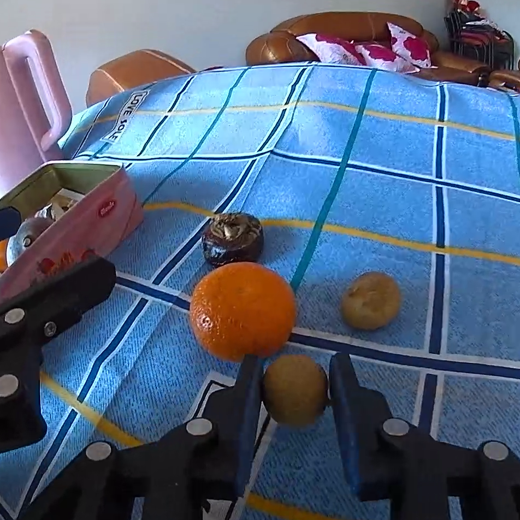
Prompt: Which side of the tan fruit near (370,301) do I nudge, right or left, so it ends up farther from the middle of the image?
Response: left

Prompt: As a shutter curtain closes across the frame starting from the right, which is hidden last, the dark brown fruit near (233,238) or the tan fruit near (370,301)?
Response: the dark brown fruit

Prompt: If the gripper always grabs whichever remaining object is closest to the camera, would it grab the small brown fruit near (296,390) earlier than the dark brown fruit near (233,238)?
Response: yes

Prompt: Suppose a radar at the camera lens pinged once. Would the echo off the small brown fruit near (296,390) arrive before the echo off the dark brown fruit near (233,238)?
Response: yes

